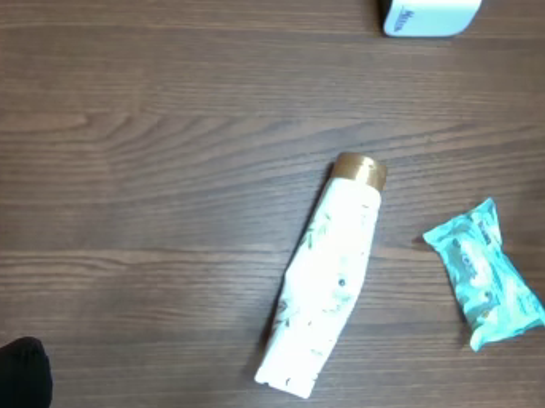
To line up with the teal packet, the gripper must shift right.
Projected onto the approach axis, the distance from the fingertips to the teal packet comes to 11.8 inches.
